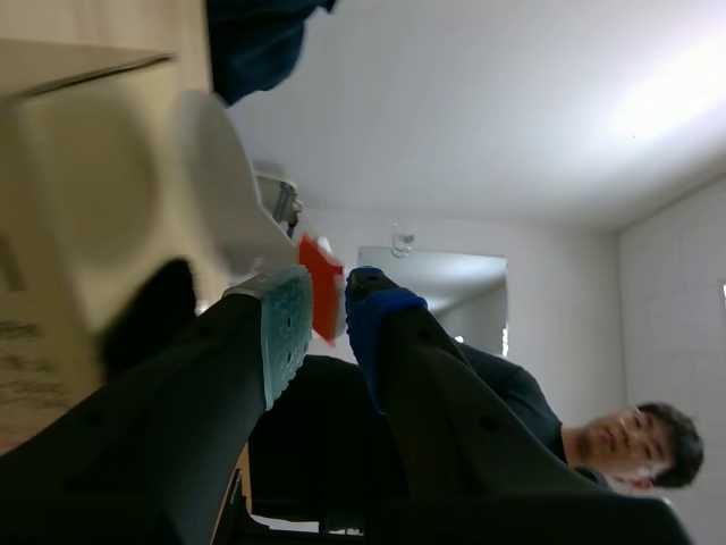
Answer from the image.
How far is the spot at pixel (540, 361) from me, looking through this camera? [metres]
2.473 m
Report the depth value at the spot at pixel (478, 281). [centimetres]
274.7 cm
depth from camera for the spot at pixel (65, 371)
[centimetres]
15.5 cm
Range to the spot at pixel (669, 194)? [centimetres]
201.1 cm
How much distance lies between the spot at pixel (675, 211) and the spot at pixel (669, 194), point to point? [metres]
0.109 m
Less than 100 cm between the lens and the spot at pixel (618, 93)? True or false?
False
